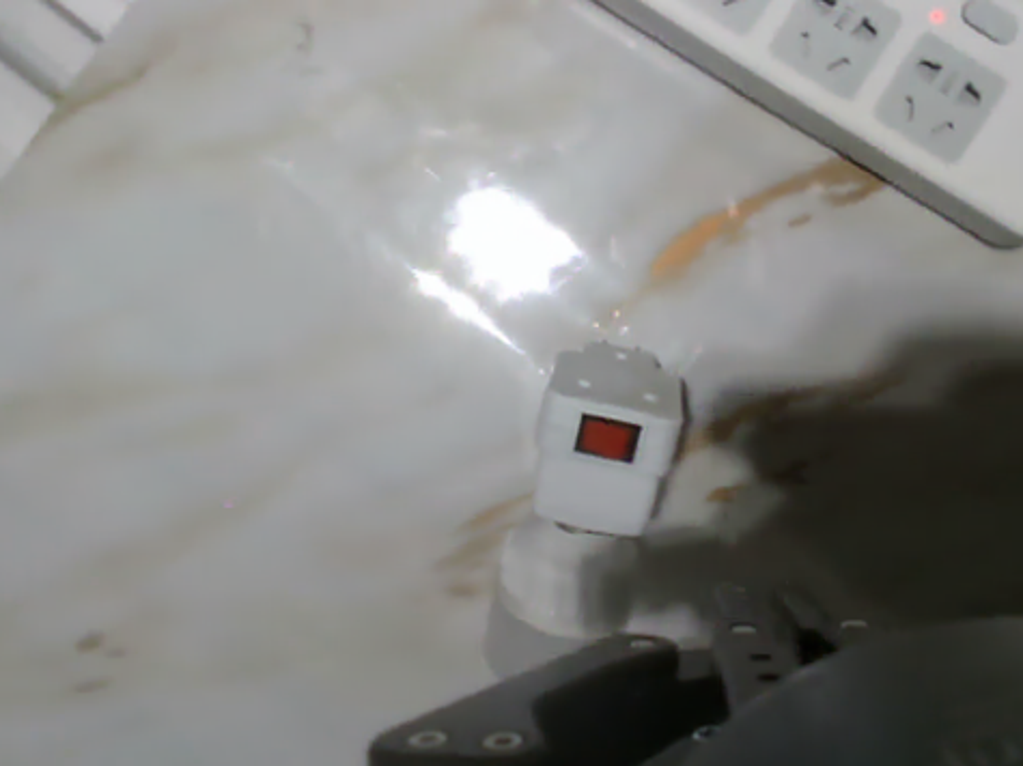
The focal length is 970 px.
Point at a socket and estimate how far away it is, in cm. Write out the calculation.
Position in the image: (942, 95)
Endpoints: (897, 71), (983, 124)
Span in the image = √((983 − 897)² + (124 − 71)²) = 101 px
True span ≈ 3.4 cm
Depth = focal length × true span / span in the image = 970 × 3.4 / 101 = 32.7 cm
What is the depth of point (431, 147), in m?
0.36
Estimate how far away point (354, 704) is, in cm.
37.5
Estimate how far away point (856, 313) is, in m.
0.37
